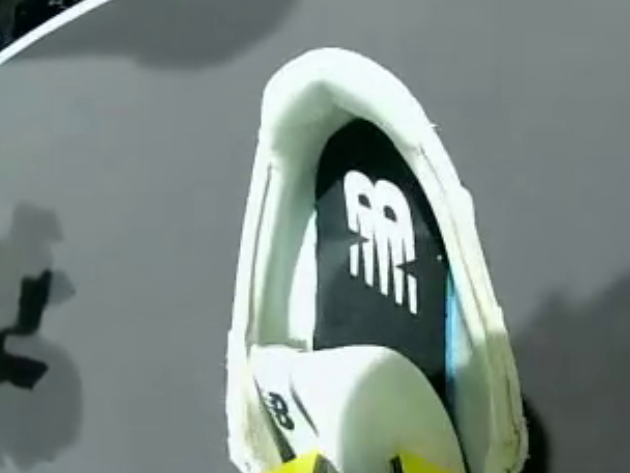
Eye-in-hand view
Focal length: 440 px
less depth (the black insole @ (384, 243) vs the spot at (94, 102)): the black insole @ (384, 243)
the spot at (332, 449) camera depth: 10.3cm
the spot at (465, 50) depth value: 24.8cm
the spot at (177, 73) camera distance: 29.9cm
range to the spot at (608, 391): 17.1cm
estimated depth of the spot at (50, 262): 27.9cm
